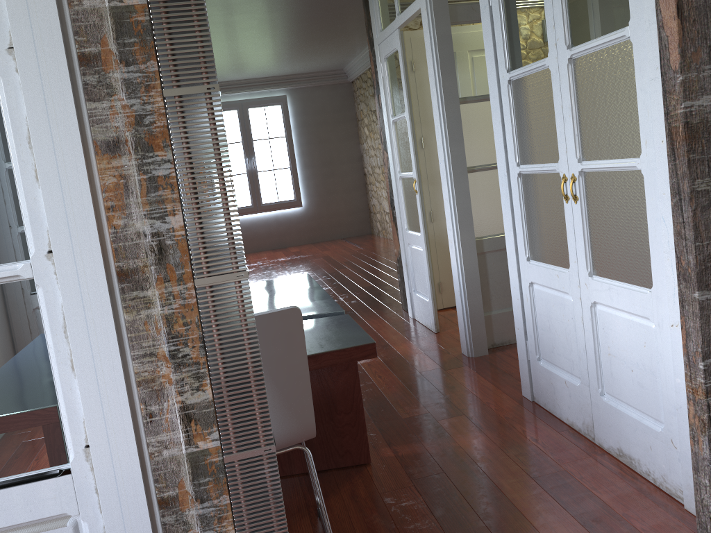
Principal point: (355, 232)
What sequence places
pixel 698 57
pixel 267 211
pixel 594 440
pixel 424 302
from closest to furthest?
pixel 698 57 < pixel 594 440 < pixel 424 302 < pixel 267 211

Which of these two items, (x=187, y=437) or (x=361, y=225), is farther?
(x=361, y=225)

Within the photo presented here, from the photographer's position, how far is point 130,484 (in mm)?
1338

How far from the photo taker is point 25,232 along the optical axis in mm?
1278

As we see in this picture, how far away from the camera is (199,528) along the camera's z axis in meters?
1.37

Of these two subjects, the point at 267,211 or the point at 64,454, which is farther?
the point at 267,211

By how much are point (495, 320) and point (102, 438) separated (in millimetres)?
3028

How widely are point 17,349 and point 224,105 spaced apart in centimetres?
969

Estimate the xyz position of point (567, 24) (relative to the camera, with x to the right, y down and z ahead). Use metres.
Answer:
(0.80, -0.79, 2.33)

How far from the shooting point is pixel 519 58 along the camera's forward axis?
273 cm

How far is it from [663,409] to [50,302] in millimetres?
1942

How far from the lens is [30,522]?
132cm

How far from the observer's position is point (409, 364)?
153 inches

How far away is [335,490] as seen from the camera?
98.1 inches

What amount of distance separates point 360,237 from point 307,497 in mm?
8723

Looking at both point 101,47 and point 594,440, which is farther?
point 594,440

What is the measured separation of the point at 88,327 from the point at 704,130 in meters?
1.47

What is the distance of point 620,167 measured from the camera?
7.05ft

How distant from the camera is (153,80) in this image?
1.27 m

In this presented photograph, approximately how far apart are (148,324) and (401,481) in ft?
5.15

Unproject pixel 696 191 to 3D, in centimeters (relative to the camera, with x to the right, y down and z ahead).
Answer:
(82, -10, 147)

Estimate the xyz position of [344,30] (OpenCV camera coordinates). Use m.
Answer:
(-0.14, -2.57, 7.81)

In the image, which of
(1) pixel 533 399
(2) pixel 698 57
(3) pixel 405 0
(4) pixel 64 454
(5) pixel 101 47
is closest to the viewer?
(5) pixel 101 47
